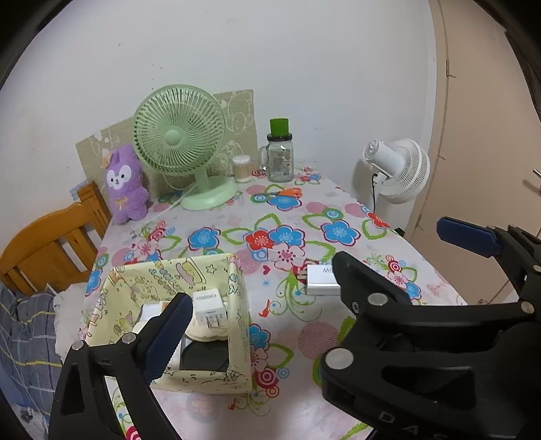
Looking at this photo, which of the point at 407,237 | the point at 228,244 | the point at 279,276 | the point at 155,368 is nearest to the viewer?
the point at 155,368

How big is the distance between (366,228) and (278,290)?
240 millimetres

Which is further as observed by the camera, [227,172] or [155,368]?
[227,172]

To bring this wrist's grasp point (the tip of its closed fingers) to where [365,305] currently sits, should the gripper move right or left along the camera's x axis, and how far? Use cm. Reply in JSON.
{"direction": "right", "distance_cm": 3.2}

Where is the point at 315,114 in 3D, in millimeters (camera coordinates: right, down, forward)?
(155, -439, 643)

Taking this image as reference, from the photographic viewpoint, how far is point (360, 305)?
72mm

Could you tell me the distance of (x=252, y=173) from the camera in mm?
672

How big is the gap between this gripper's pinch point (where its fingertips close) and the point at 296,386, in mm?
169

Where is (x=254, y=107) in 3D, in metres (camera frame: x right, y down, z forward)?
(-0.059, -0.405, 0.563)

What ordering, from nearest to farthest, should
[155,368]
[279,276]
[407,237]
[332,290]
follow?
1. [155,368]
2. [332,290]
3. [279,276]
4. [407,237]

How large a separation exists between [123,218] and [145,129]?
290mm

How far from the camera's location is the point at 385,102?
2.254ft

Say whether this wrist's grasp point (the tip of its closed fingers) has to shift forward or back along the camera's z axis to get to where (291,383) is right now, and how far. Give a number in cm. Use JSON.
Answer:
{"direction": "forward", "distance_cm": 7.8}

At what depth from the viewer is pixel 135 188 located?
0.483 m

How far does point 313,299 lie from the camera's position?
0.304 m

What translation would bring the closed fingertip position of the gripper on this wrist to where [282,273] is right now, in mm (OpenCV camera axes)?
(17, 27, 216)

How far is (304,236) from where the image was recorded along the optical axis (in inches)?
16.30

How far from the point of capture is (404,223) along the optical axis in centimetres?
132.6

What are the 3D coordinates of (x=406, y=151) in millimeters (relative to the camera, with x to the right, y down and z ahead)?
(537, -341, 655)

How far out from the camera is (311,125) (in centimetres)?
66.6

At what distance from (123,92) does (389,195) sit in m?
0.989

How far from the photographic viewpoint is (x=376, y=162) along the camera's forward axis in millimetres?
680

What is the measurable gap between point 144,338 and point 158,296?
0.812ft

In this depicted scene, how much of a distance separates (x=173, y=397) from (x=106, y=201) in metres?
0.639

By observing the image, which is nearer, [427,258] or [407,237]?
[427,258]

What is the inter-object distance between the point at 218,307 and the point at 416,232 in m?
1.457

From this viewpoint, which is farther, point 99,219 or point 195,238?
point 99,219
